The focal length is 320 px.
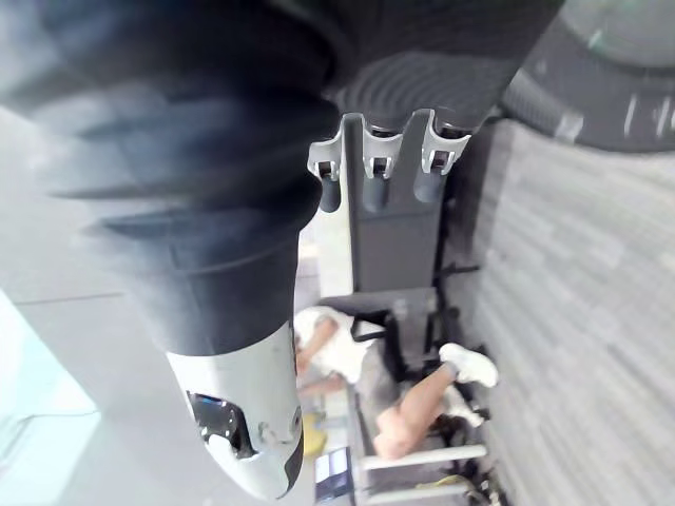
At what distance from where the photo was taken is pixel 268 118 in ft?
0.161

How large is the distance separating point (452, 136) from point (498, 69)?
7.0 centimetres

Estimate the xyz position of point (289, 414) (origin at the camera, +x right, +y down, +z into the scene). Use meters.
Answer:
(-0.011, 0.042, 0.090)

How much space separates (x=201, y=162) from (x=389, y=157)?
0.412ft

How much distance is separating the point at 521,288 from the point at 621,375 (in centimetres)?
39.1

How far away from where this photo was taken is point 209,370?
0.077 metres

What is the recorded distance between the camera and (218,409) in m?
0.083

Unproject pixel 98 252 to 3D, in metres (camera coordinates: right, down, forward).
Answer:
(-0.039, -0.002, 0.054)

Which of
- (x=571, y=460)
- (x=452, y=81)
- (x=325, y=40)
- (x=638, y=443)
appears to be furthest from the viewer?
(x=571, y=460)

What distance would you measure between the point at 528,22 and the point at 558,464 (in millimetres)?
1494

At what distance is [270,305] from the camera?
6.7cm

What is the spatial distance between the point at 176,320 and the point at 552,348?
127.1 cm

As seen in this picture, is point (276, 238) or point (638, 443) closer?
point (276, 238)

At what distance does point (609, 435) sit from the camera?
34.54 inches

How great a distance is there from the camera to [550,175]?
924 mm

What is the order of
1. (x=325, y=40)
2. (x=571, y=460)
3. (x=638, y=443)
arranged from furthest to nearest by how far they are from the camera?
(x=571, y=460)
(x=638, y=443)
(x=325, y=40)

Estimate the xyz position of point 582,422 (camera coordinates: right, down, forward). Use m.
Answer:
(0.779, 0.480, 0.965)

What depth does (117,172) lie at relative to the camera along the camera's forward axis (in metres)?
0.051

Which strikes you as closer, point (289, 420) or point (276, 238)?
point (276, 238)

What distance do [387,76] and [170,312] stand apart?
0.212 feet

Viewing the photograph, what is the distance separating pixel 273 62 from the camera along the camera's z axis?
43 mm

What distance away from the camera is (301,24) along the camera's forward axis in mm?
40

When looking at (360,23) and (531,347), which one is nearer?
(360,23)
